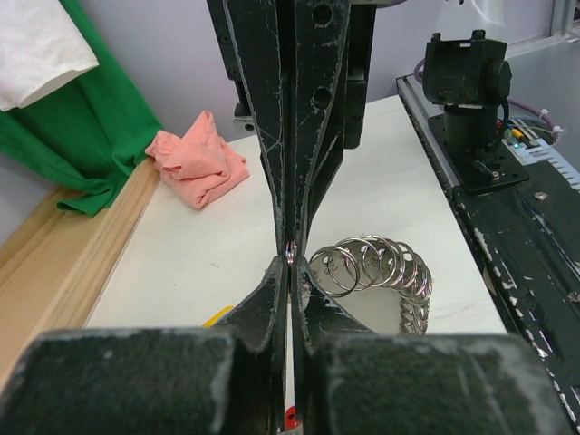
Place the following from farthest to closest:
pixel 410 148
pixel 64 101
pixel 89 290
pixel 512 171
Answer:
pixel 64 101 > pixel 410 148 > pixel 89 290 > pixel 512 171

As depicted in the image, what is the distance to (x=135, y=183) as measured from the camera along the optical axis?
0.641 m

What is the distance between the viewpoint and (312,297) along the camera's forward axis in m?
0.097

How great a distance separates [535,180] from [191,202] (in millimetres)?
480

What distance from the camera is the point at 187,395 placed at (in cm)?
3.0

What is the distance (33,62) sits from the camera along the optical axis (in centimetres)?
53.3

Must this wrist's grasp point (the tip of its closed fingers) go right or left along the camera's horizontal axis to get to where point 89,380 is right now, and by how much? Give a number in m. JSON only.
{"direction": "left", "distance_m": 0.016}

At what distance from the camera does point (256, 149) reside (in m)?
0.693

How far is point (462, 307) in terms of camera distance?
12.57 inches

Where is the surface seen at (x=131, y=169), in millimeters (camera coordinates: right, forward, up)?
(-316, 678, 92)

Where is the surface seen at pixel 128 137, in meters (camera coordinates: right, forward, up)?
(-0.331, 0.696, 0.158)

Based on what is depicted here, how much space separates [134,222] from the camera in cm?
61.0

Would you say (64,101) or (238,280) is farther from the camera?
(64,101)

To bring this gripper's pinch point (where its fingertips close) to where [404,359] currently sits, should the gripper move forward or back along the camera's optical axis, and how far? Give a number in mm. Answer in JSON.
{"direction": "back", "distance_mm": 117}

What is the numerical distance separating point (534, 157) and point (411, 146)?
0.161 meters

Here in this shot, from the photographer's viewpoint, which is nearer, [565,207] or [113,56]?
[565,207]

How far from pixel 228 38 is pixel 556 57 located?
0.677m

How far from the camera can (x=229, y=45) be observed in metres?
0.151

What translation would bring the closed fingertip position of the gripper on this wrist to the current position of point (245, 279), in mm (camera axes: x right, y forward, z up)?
(-59, 285, -58)

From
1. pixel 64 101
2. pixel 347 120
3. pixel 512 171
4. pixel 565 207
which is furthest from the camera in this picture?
pixel 64 101

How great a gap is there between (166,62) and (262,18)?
0.653 meters

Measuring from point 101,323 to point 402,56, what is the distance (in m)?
0.699

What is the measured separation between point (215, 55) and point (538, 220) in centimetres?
61.3

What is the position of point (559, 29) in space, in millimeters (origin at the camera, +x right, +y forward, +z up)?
(483, 640, 343)

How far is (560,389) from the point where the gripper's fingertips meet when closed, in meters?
0.240

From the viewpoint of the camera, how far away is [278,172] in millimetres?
163

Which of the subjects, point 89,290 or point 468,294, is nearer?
point 468,294
